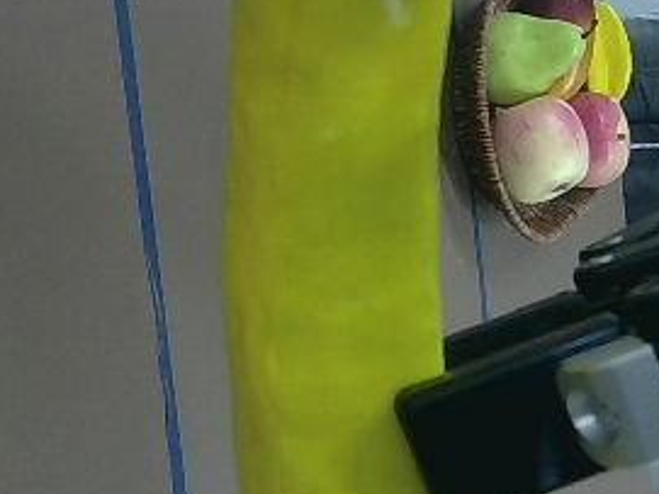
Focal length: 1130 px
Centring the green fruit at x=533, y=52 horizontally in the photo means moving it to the left.
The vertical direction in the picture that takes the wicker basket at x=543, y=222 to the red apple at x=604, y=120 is up.
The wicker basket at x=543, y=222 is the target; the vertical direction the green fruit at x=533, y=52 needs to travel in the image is down.
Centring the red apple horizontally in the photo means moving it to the left.
